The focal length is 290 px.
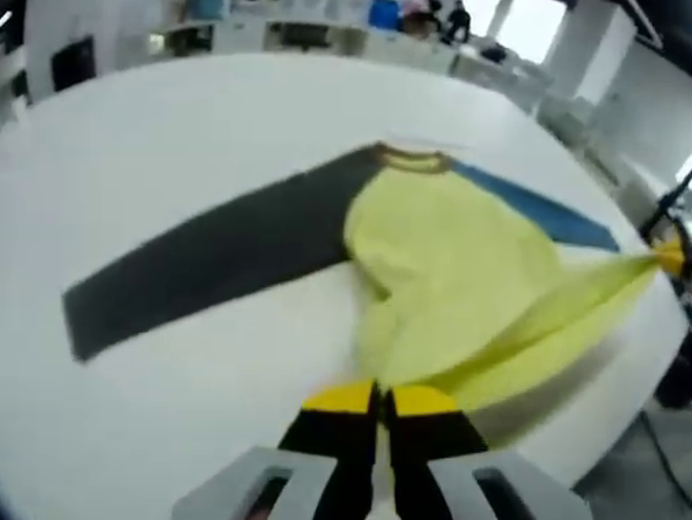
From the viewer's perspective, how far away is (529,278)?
309mm

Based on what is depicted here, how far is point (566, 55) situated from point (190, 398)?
5028mm

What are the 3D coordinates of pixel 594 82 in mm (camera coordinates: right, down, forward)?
(3399, -2555, 2363)

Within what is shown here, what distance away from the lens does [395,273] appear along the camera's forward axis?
28.2 cm

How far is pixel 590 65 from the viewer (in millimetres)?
2162

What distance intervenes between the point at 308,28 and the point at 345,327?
3.148m

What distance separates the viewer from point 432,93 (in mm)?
719

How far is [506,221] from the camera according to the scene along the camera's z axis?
37.2 cm

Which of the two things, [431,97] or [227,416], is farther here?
[431,97]

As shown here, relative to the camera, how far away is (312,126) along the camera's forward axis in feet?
1.497

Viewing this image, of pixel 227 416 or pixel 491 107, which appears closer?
pixel 227 416

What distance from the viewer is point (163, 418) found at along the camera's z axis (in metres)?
0.169

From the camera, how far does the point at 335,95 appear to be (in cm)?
56.8

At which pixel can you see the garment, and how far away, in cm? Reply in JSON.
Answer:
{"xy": [457, 260], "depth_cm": 30.8}

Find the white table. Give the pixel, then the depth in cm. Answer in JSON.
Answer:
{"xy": [177, 144], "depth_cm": 37.5}

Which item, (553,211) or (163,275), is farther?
(553,211)

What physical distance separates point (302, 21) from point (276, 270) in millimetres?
2261

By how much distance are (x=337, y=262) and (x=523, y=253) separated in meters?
0.246

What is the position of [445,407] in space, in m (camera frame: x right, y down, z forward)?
(0.034, 0.052, 0.089)
